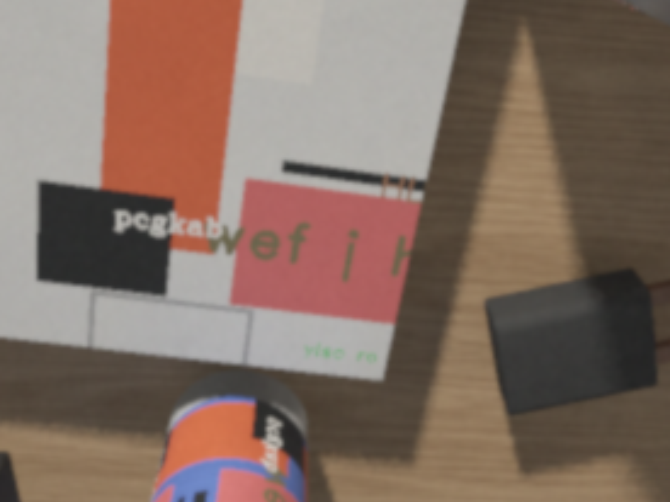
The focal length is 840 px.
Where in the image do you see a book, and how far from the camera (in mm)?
[159,56], 209 mm

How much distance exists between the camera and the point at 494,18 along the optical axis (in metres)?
0.231

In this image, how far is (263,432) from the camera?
25.3 cm

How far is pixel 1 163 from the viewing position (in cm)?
22.0

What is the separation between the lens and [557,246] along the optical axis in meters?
0.263

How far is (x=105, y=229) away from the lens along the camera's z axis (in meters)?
0.229

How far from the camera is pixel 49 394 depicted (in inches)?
11.06

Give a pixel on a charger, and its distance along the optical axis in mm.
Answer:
[583, 338], 255 mm

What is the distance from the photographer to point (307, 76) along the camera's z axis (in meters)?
0.212
